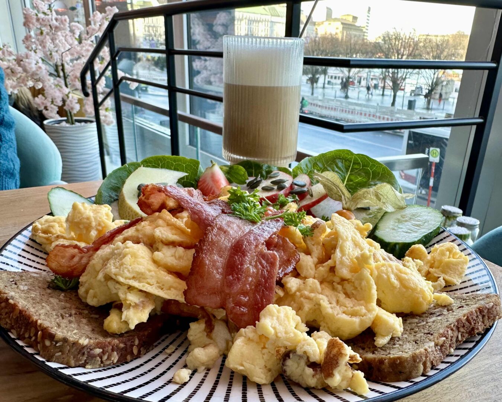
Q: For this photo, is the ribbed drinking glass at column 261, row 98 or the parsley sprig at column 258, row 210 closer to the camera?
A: Between the ribbed drinking glass at column 261, row 98 and the parsley sprig at column 258, row 210, the lens is nearest to the parsley sprig.
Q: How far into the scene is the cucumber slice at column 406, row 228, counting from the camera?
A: In this image, the depth of the cucumber slice at column 406, row 228 is roughly 41.1 cm.
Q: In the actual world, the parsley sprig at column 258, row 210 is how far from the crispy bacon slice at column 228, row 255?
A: The straight-line distance between the parsley sprig at column 258, row 210 and the crispy bacon slice at column 228, row 255 is 4.1 cm.
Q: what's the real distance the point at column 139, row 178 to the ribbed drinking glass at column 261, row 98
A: The Euclidean distance from the point at column 139, row 178 to the ribbed drinking glass at column 261, row 98 measures 13.1 cm.
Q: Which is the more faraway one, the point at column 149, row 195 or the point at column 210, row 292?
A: When the point at column 149, row 195 and the point at column 210, row 292 are compared by camera distance, the farther is the point at column 149, row 195.
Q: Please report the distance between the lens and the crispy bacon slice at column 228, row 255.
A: The crispy bacon slice at column 228, row 255 sits 30.5 cm from the camera.
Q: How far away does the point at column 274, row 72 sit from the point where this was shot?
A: The point at column 274, row 72 lies at roughly 49.9 cm from the camera.
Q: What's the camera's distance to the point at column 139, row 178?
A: The depth at the point at column 139, row 178 is 48.1 cm.
